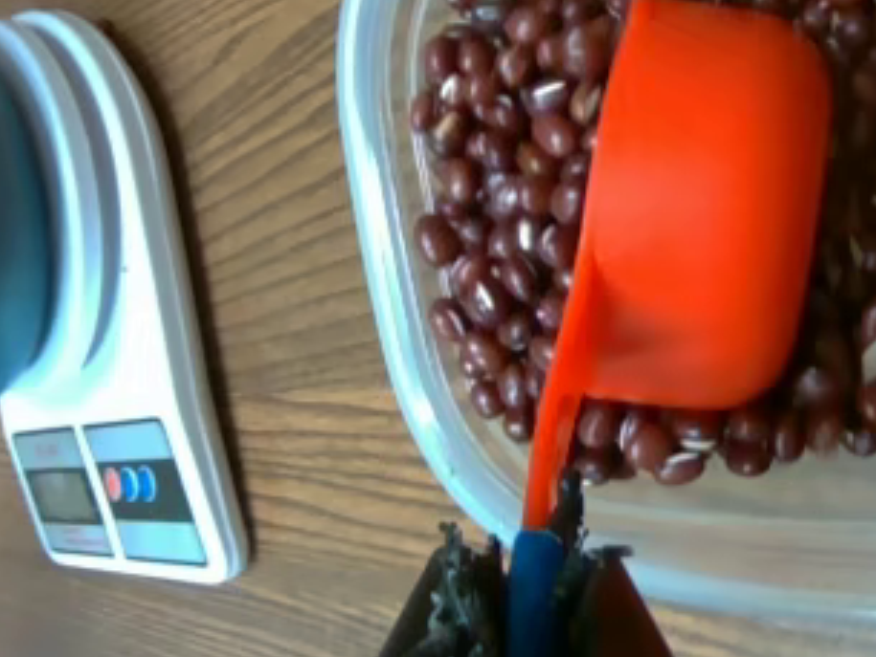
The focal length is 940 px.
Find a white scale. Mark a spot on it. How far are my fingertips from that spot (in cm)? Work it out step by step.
Where the fingertips would meet: at (553, 599), depth: about 9.5 cm
White scale: at (107, 408), depth: about 34.0 cm
Ahead = object depth - fingertip depth = 34.0 - 9.5 = 24.5 cm
Right of the fingertips: about -16.4 cm
Down from the fingertips: about 2.1 cm
Straight-line distance = sqrt(ahead^2 + right^2 + down^2) = sqrt(24.5^2 + (-16.4)^2 + 2.1^2) = 29.6 cm
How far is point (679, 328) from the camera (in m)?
0.125
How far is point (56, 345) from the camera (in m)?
0.326
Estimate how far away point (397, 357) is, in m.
0.153
